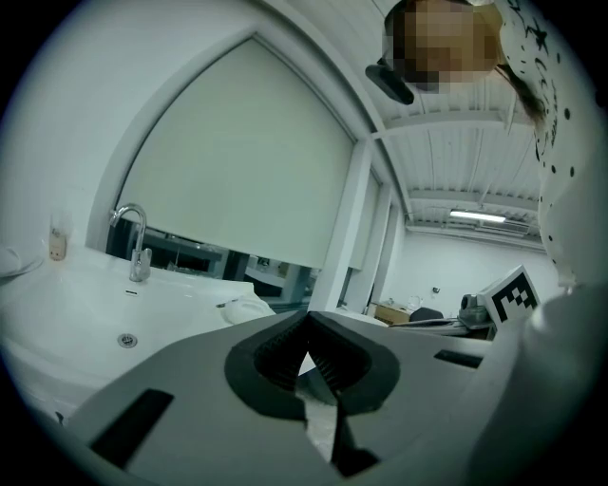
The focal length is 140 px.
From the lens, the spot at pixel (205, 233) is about 67.1 centimeters away.
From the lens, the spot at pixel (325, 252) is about 140.3 centimeters away.
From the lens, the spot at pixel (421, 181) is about 212.3 centimeters away.
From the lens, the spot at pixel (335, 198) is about 139.5 centimeters away.
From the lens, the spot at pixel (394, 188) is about 225.7 centimeters away.
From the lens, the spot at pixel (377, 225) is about 212.8 centimeters away.
